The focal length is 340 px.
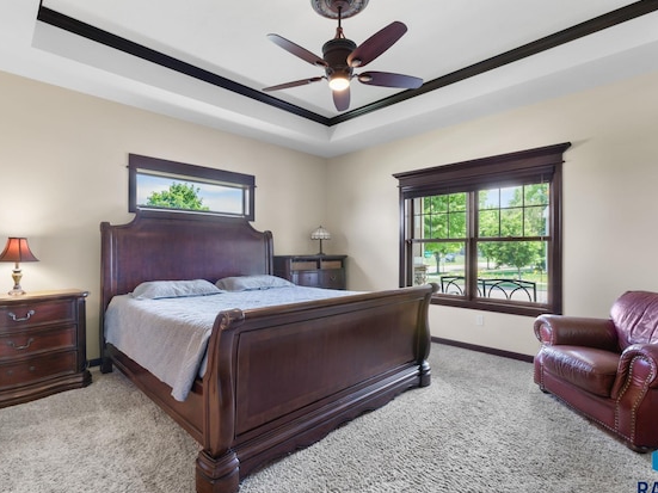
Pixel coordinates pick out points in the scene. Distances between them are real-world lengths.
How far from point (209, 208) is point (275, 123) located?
138cm

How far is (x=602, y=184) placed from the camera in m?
3.47

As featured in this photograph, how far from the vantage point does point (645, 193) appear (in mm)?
3250

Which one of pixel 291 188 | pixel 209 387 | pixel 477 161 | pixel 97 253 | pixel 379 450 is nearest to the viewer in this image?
pixel 209 387

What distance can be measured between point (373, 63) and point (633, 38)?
6.78 feet

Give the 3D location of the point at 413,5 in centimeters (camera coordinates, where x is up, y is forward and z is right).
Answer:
(185, 267, 64)

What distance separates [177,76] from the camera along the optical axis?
3.41 metres

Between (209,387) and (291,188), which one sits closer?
(209,387)

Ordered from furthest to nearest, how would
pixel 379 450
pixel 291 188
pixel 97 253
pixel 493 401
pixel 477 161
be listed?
pixel 291 188 > pixel 477 161 > pixel 97 253 > pixel 493 401 > pixel 379 450

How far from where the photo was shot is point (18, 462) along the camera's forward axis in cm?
184

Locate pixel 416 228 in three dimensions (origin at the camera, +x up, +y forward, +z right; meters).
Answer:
(0.25, 4.94, 1.22)

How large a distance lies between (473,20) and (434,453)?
10.6 feet

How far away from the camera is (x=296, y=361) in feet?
6.89

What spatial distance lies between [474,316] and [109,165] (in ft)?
14.8

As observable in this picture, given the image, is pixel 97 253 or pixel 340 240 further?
pixel 340 240

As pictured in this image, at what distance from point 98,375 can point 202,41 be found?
3.29m

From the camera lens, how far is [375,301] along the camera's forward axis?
8.57 feet

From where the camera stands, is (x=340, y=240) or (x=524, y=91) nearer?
(x=524, y=91)

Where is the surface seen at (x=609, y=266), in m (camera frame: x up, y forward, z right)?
(-0.19, 3.43, 2.65)

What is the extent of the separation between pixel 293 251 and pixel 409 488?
3874 millimetres

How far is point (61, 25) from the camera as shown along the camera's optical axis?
2.68 meters

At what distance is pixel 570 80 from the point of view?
3343 millimetres

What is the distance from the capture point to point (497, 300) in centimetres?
421
